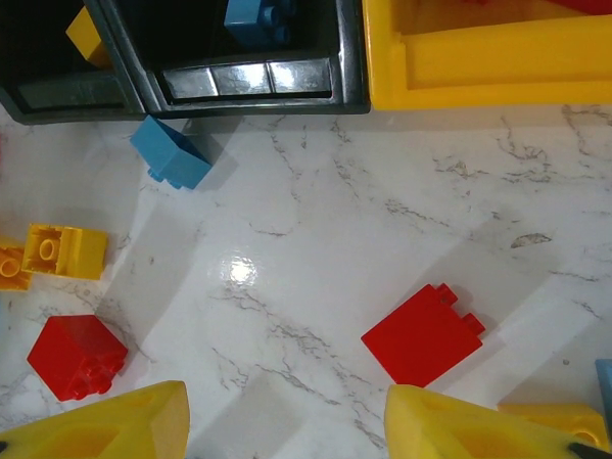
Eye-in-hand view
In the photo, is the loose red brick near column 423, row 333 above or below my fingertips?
above
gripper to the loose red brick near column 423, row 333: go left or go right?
right
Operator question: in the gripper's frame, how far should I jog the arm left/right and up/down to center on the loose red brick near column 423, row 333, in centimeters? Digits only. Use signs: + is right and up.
5.6, -3.0
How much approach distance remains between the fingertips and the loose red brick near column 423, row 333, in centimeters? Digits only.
6.7
